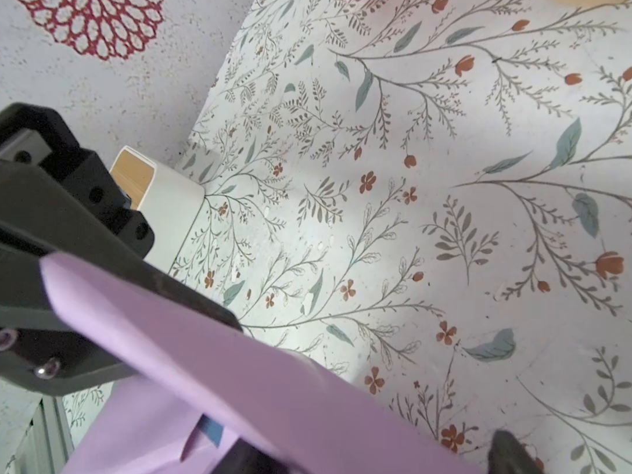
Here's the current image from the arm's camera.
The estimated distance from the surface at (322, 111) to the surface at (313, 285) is 16.3 cm.
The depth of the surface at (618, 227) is 16.2 cm.
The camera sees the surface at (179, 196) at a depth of 47.5 cm.
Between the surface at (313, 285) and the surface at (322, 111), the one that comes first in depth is the surface at (313, 285).
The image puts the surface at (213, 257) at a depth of 43.2 cm.
